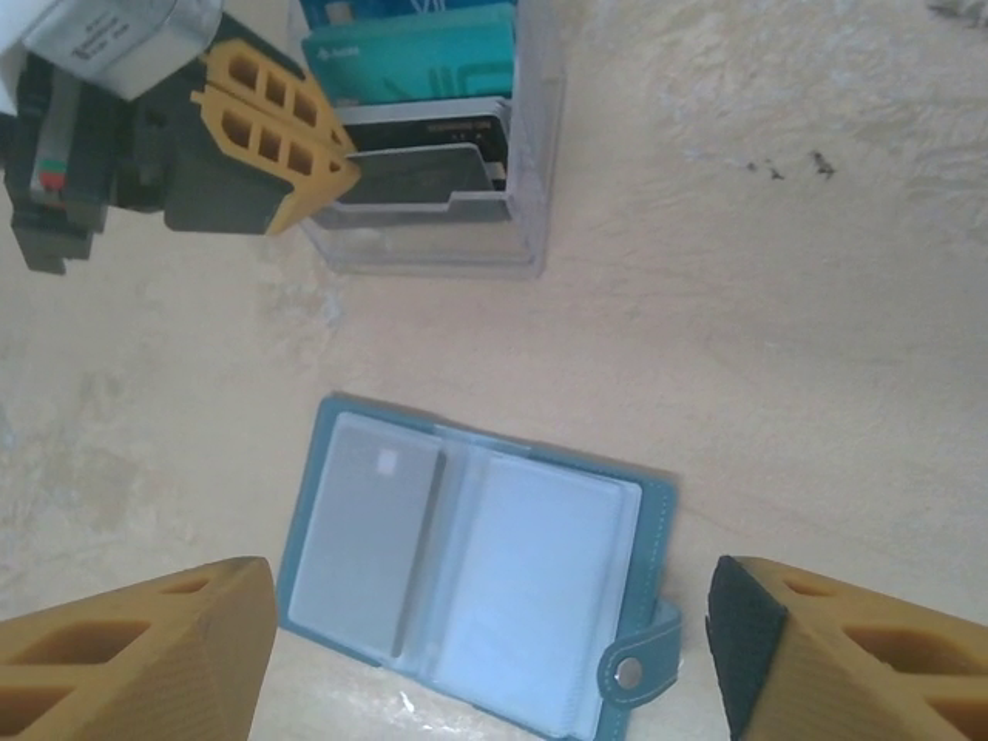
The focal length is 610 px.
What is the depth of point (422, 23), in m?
0.23
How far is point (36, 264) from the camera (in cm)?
19.2
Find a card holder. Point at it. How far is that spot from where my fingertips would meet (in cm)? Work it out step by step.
Where the fingertips would meet: pixel (494, 586), depth ≈ 9.4 cm
Card holder: pixel (485, 567), depth ≈ 24.1 cm
Forward = object depth − fingertip depth = 24.1 − 9.4 = 14.7 cm
Right of the fingertips ≈ -0.3 cm
Down from the fingertips ≈ 4.6 cm
Total distance = √(forward² + right² + down²) = √(14.7² + (-0.3)² + 4.6²) = 15.4 cm
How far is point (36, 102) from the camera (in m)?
0.16
